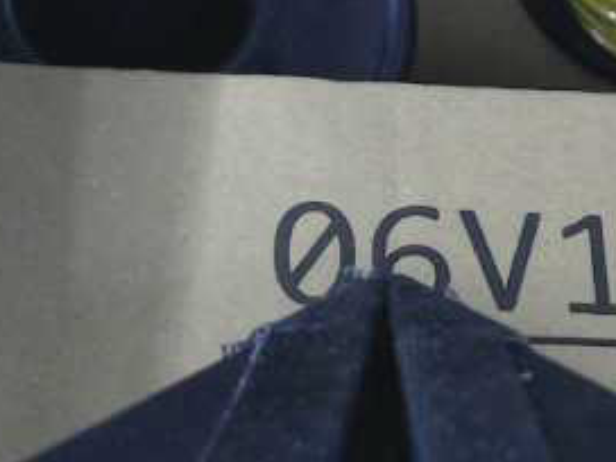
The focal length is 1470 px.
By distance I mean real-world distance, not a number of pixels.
The straight-line distance between the spot at pixel column 612, row 320 and the spot at pixel column 569, row 161 is 23 millimetres.
The straight-line distance between the spot at pixel column 112, row 216 and the spot at pixel column 420, row 184 is 39 millimetres.
The straight-line distance between the spot at pixel column 469, row 345 and the spot at pixel column 211, row 139 is 67 millimetres.
The distance from the camera to the spot at pixel column 569, row 161 is 189 millimetres.
The spot at pixel column 211, row 139 is at a depth of 191 millimetres.
Measured from the camera, the spot at pixel column 467, row 338 is 136 millimetres away.
Between the spot at pixel column 112, row 216 and the spot at pixel column 469, row 345, the lens is nearest to the spot at pixel column 469, row 345.
From the lens, the spot at pixel column 612, row 320 is about 178 millimetres away.
